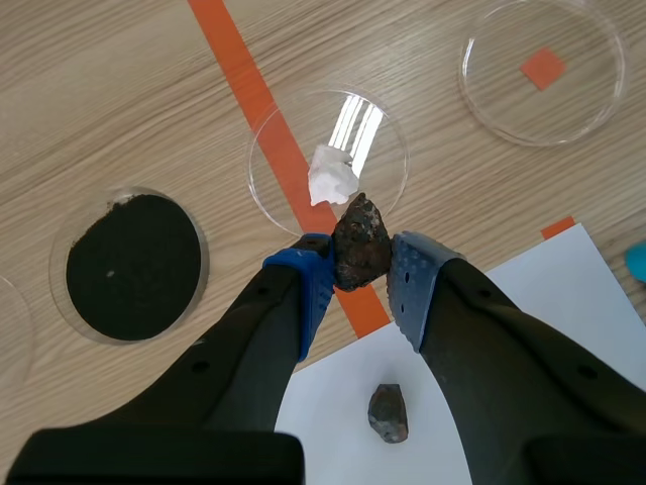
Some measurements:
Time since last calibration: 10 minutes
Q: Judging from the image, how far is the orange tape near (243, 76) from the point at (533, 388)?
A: 23 cm
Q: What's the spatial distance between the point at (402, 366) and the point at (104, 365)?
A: 17 cm
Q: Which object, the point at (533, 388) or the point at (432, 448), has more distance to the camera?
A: The point at (432, 448)
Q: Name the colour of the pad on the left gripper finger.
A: Blue.
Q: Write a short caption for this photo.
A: Robot gripper holding a small rock
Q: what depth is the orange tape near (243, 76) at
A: 24 cm
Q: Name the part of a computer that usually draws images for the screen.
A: The graphics card, or GPU.
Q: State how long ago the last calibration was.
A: The last calibration was 10 minutes ago.
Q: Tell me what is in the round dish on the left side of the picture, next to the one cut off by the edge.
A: It is a dark, almost black powder.
